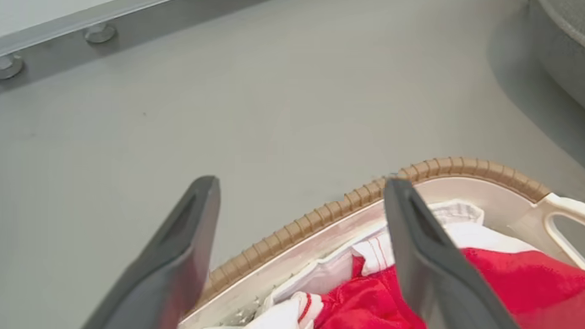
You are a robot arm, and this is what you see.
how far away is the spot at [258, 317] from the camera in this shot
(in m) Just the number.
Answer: 0.231
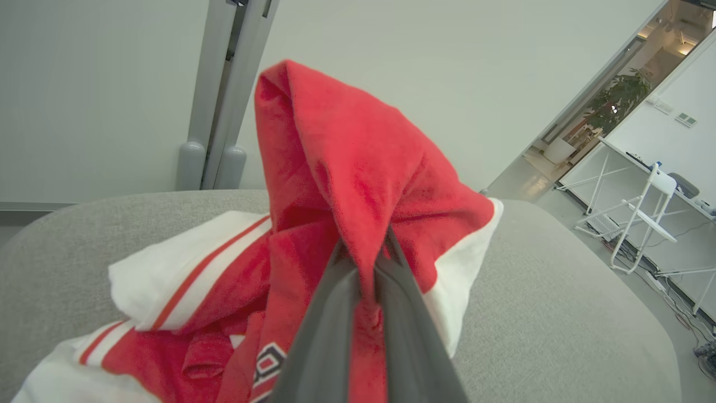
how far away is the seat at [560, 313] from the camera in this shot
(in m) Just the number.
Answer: 0.354
